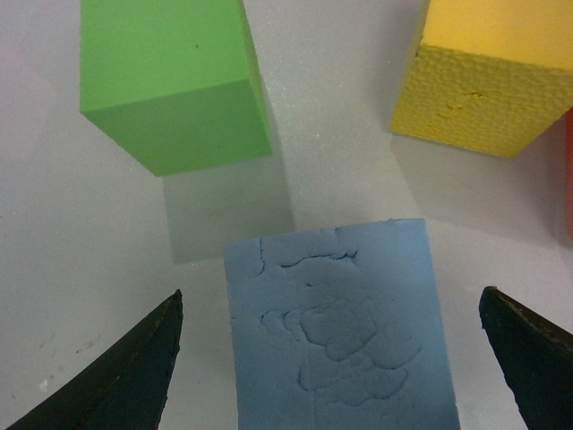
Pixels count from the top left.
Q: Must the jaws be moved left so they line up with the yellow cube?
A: Nope
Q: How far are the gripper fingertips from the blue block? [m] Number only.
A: 0.014
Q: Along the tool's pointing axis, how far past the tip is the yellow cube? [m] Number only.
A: 0.062
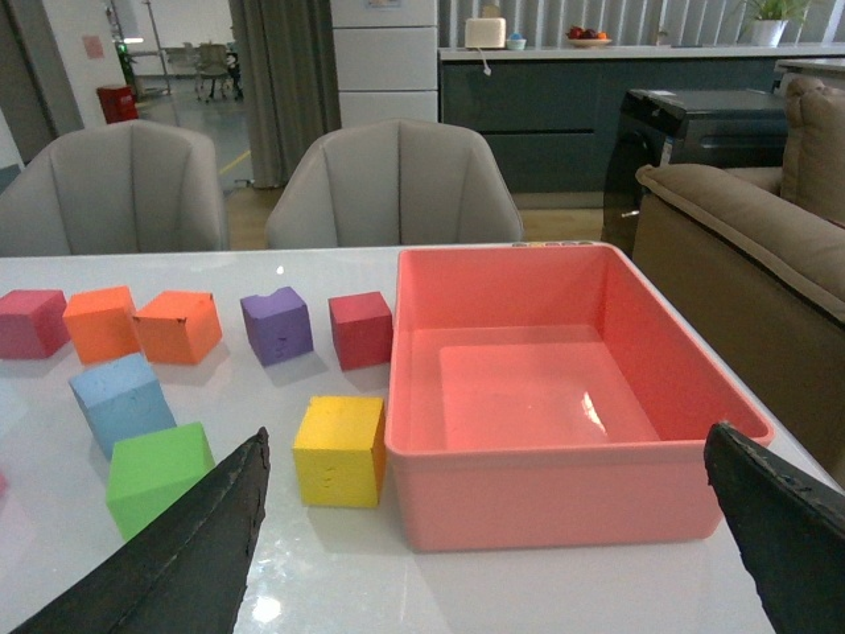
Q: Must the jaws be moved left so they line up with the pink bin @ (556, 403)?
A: Nope
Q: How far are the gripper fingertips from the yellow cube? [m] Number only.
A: 0.297
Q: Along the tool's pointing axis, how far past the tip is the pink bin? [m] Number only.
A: 0.334
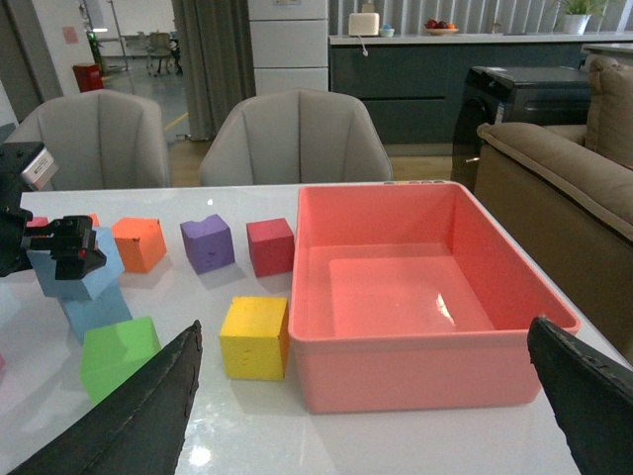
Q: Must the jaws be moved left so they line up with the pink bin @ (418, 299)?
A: Nope
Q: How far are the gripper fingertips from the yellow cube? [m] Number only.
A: 0.296
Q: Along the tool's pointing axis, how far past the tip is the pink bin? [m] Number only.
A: 0.338
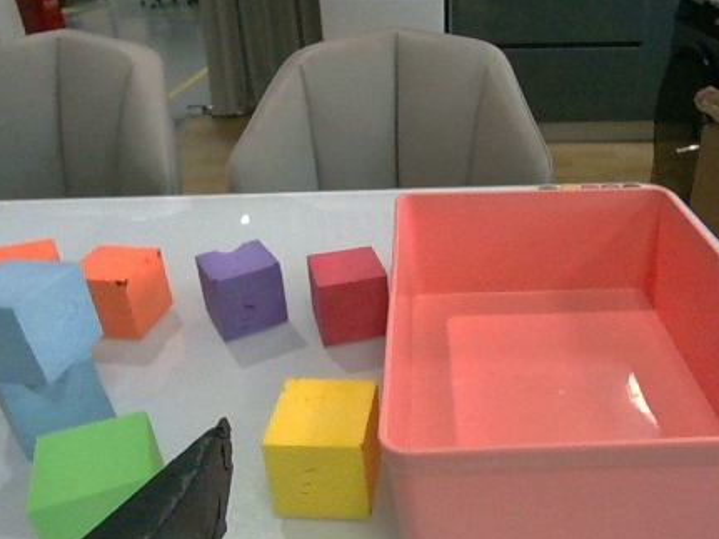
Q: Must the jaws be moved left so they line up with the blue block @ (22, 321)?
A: Yep
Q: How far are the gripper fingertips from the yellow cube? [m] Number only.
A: 0.296
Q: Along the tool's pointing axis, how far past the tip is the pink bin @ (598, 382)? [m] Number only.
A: 0.339
